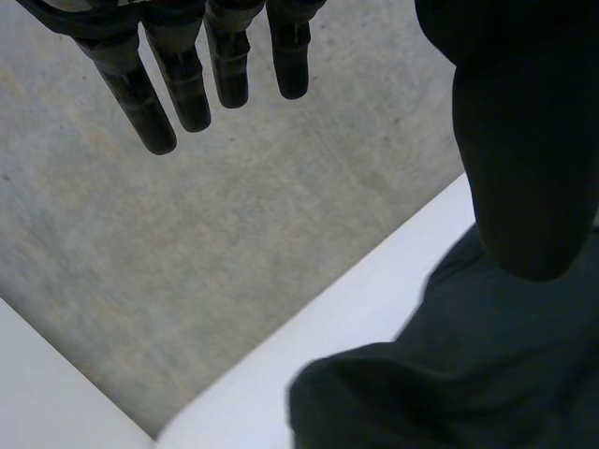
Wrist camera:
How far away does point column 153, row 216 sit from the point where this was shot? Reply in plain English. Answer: About 593 mm from the camera.
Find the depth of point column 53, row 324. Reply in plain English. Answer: Its depth is about 573 mm.
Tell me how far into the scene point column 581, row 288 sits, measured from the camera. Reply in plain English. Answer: 259 mm.
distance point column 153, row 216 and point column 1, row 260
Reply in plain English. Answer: About 226 mm, straight-line.
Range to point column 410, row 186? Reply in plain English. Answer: The camera is 707 mm from point column 410, row 186.
